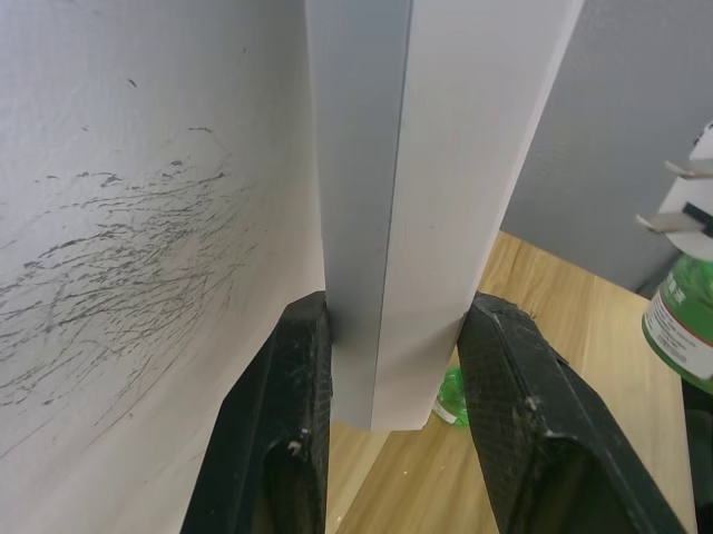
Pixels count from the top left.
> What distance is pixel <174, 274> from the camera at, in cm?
Approximately 10.1 cm
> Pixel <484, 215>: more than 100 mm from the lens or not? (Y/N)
N
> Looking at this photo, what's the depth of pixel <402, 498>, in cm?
Approximately 31.7 cm
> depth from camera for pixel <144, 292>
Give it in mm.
Approximately 95 mm
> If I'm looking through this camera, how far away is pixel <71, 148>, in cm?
Approximately 6.8 cm
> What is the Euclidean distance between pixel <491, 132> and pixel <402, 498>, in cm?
Approximately 31.8 cm
